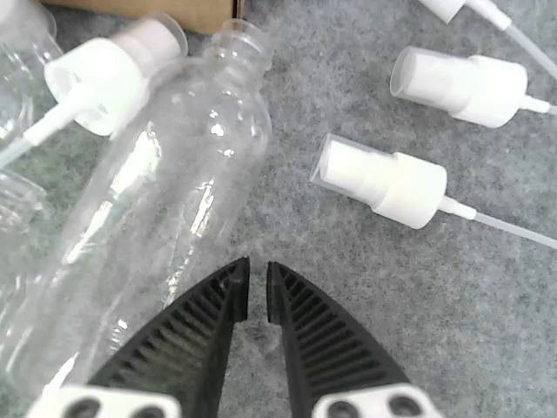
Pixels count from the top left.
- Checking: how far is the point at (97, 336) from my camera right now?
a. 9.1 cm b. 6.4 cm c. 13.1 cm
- c.
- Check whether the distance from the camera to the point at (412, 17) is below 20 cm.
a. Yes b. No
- a.
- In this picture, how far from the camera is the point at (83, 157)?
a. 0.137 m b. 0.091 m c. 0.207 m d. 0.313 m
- a.
